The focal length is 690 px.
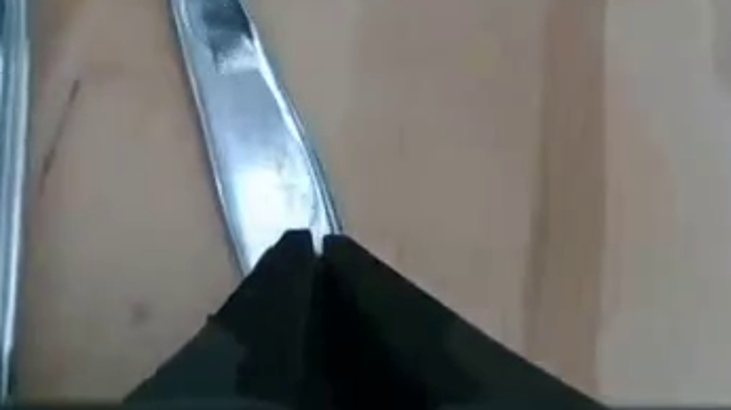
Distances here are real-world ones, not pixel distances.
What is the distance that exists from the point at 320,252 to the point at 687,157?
0.296 feet

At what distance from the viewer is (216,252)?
0.108 meters

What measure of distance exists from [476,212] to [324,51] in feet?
0.133

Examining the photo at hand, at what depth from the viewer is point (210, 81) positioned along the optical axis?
11.4 centimetres

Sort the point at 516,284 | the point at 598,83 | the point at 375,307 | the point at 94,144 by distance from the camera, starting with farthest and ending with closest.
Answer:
the point at 598,83, the point at 516,284, the point at 94,144, the point at 375,307

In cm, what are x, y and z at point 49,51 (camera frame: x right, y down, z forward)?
(-5.3, -2.5, 10.7)

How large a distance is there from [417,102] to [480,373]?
0.073 metres

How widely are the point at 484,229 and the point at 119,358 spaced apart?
0.220 ft

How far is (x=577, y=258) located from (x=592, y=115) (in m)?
0.031

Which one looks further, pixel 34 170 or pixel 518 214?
pixel 518 214

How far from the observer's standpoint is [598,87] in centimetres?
15.0

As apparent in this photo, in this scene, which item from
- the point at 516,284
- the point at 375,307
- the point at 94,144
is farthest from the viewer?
the point at 516,284

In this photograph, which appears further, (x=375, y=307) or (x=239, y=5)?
(x=239, y=5)

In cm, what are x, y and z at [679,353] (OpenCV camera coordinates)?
(5.5, 2.6, 13.6)

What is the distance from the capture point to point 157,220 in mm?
105

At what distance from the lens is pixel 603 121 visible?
147 mm

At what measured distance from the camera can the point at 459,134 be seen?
5.24 inches

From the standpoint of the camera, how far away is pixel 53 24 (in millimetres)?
108

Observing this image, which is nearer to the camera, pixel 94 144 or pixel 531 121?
pixel 94 144

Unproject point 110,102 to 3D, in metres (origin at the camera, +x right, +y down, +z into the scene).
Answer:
(-0.042, -0.017, 0.108)

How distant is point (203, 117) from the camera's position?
11.2 centimetres

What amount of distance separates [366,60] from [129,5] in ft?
0.148

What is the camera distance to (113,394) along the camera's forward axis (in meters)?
0.098
